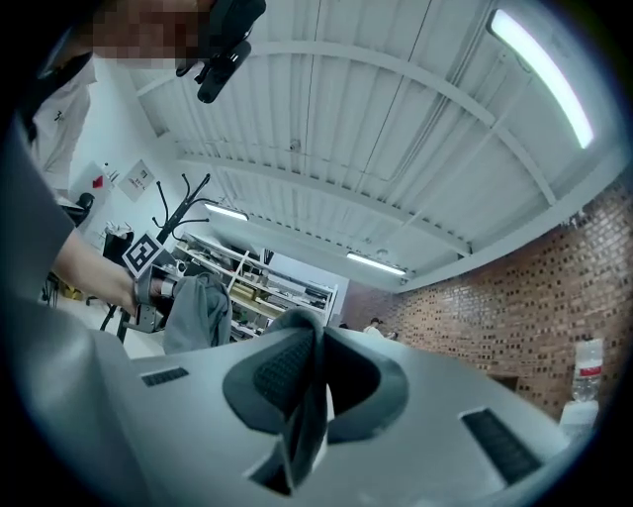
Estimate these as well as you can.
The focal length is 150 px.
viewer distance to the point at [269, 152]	1738 millimeters
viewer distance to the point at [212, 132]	1569 millimeters
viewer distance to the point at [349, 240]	2967 millimeters
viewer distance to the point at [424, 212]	1727 millimeters
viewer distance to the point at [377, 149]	1286 millimeters
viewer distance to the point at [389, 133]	1103 millimeters
